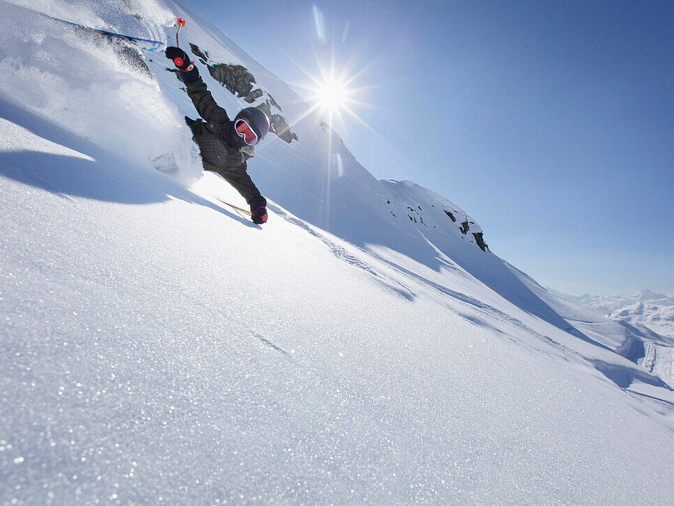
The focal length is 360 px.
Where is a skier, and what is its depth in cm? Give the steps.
Position in the image: (223, 135)
Endpoints: (175, 46), (265, 221)
Size in the image = √((265 - 175)² + (221 - 46)²) = 197 px
Actual size ≈ 155.0 cm
Distance from the camera = focal length · actual size / size in the image = 360 · 155.0 / 197 = 283.2 cm
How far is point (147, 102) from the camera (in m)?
2.218
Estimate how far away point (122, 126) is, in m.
2.090
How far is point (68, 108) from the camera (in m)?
1.920
